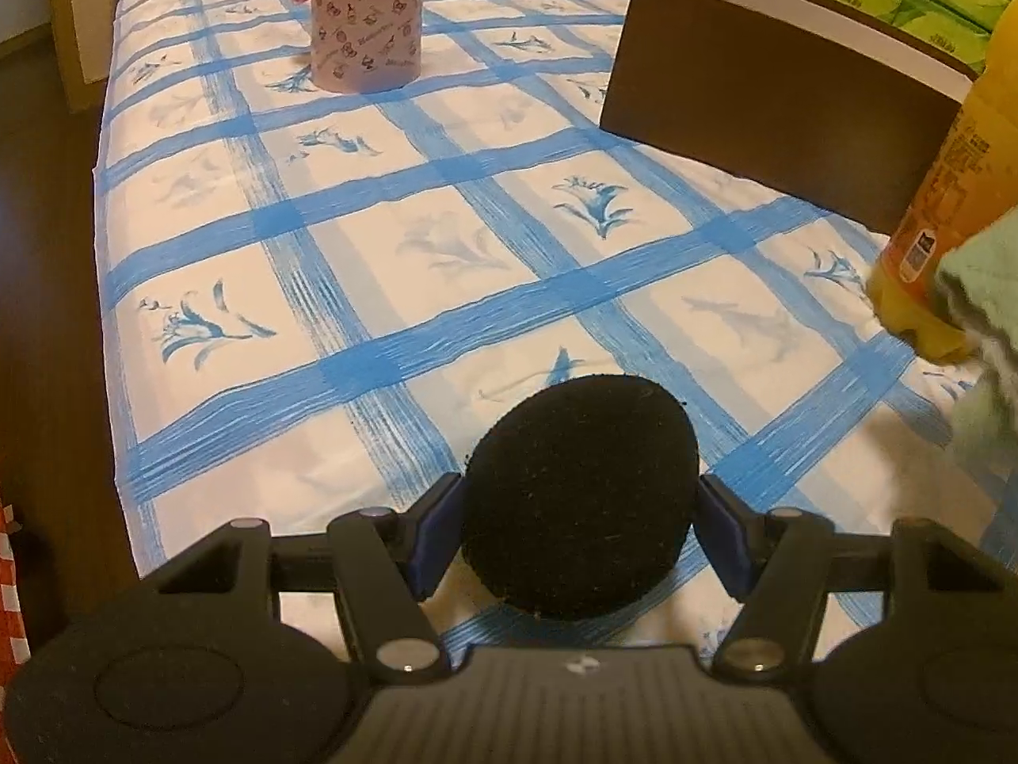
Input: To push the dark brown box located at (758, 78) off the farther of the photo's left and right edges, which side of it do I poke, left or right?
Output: right
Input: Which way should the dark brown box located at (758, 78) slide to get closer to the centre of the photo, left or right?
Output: left
